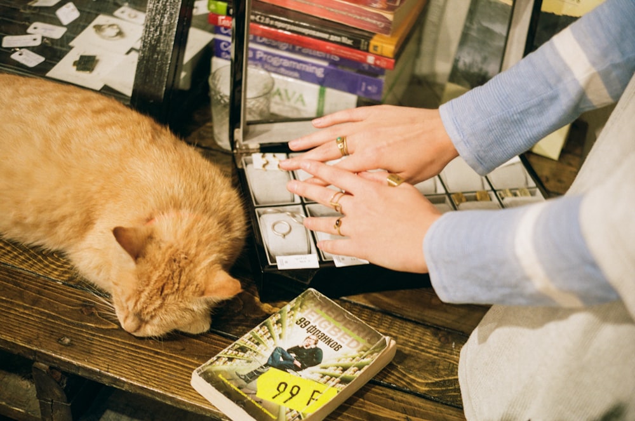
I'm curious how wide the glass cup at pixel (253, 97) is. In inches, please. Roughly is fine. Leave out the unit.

3

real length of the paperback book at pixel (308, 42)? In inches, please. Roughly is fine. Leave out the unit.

8

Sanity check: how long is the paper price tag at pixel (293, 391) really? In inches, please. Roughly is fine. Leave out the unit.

3

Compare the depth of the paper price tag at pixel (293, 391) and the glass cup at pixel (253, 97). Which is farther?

glass cup

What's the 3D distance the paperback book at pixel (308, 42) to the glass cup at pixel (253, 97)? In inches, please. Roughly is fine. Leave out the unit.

3

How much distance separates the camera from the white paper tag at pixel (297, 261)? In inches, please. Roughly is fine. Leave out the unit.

30

